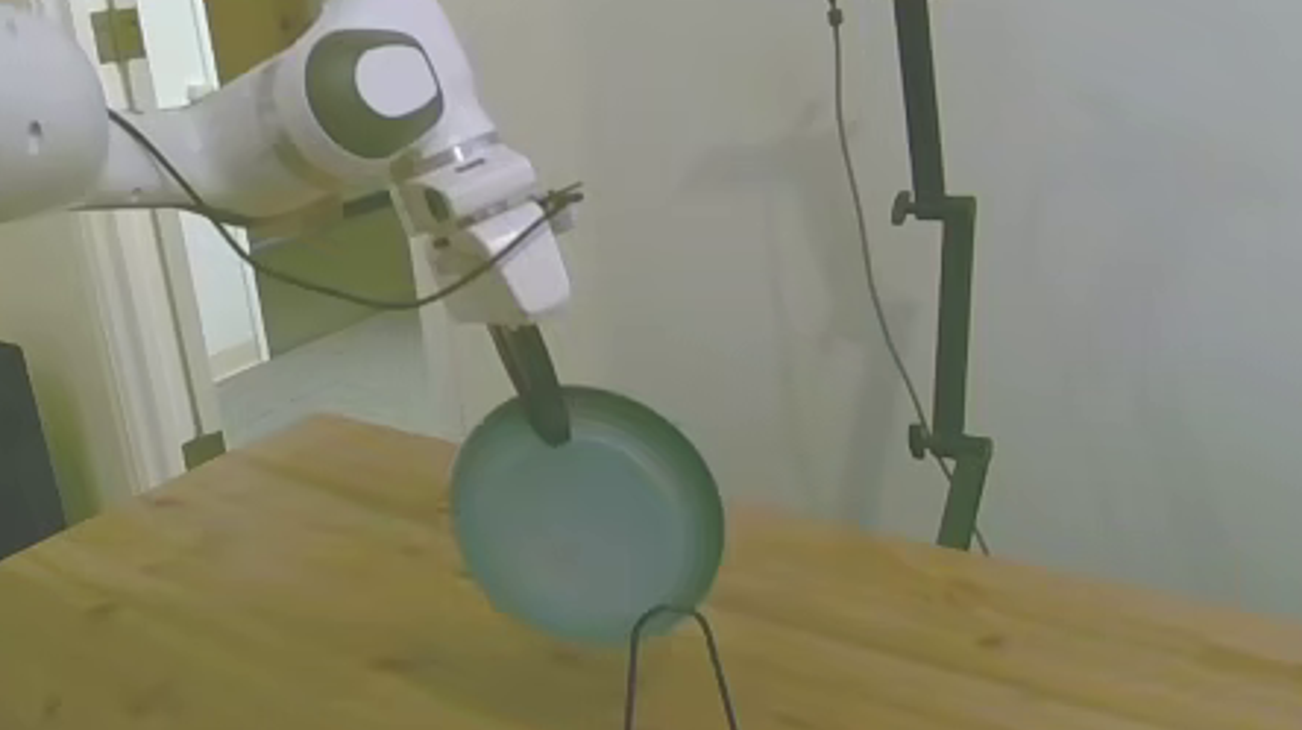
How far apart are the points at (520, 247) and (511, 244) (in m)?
0.006
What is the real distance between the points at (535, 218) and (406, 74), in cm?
12.4
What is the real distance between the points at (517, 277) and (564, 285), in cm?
3.2
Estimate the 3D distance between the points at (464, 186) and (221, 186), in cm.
16.5
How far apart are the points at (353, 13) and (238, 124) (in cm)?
10.5
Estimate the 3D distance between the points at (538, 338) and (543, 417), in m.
0.06
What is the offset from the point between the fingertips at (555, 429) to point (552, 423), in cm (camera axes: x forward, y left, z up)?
-1.0, 0.3, 0.6
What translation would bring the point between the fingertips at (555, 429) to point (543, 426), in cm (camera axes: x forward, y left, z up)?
-1.2, 0.9, 0.4
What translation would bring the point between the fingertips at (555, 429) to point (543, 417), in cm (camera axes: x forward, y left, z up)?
-1.3, 0.9, 1.0
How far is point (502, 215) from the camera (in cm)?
75.0
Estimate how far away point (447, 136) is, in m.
0.79
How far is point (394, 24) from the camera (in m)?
0.77
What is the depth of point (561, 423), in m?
0.84
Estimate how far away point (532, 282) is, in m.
0.74
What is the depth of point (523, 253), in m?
0.74
